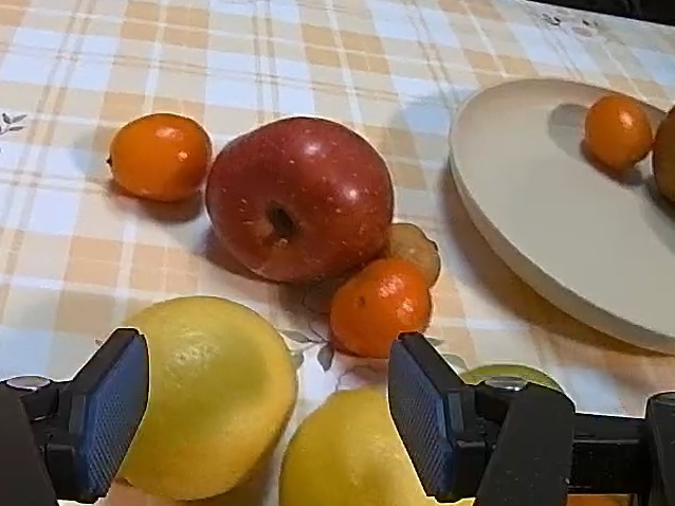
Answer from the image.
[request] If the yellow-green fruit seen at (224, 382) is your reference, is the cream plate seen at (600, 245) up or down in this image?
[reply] Up.
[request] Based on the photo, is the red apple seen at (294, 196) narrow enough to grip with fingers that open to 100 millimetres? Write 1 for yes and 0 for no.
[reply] 1
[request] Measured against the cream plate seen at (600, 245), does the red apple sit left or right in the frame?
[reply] Left.
